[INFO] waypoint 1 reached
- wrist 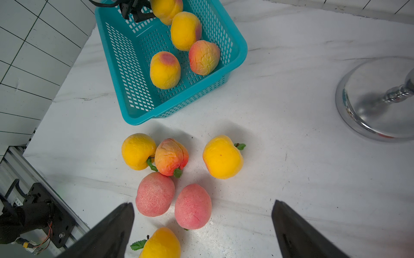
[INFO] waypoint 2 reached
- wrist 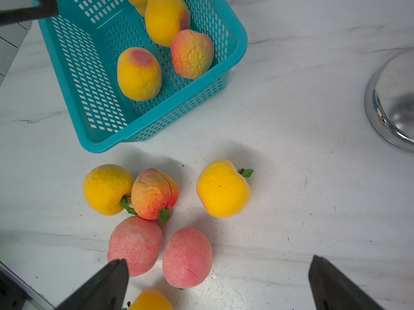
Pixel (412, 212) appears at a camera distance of 249 mm.
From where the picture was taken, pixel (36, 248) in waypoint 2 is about 388 mm away.
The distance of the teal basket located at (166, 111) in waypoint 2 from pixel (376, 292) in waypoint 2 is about 362 mm.
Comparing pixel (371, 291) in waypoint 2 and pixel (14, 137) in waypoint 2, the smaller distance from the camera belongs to pixel (371, 291) in waypoint 2.
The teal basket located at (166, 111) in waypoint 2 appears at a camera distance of 253 mm.
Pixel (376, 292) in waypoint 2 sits 242 mm from the camera.
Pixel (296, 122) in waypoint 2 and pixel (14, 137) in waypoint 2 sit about 599 mm from each other.
